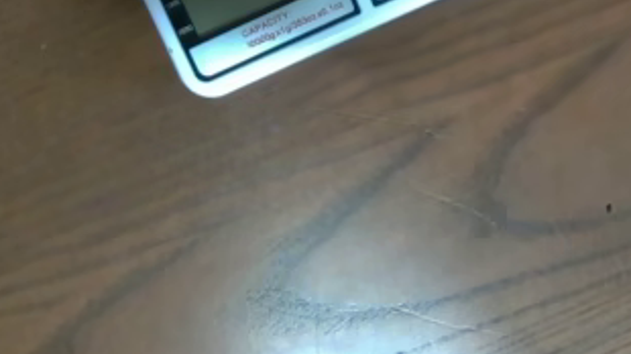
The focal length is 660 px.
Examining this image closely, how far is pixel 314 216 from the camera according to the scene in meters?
0.28

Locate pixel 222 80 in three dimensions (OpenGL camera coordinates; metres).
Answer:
(-0.036, 0.037, -0.256)

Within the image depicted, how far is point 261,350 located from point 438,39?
0.15 m

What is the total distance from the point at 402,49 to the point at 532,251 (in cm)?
10.1

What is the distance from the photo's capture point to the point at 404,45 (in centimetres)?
27.4

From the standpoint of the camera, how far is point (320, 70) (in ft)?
0.89

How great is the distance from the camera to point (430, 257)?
0.921 feet

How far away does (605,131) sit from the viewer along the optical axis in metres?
0.28

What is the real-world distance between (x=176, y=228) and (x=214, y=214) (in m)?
0.02

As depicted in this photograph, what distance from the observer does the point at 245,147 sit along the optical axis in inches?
10.74

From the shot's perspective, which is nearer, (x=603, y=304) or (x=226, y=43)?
(x=226, y=43)

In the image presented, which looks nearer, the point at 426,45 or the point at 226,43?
the point at 226,43

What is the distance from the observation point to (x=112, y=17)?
266 millimetres

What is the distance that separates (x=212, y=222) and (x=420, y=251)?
0.289 ft

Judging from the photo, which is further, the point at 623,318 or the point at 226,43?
the point at 623,318

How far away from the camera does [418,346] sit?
0.928 ft

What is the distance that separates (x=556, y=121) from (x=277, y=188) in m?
0.12

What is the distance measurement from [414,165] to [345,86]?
1.71 inches

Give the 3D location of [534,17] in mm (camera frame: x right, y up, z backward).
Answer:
(88, 65, -276)

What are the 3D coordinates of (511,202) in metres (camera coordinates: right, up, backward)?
(0.082, -0.011, -0.281)

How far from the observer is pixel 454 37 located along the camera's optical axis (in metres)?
0.28
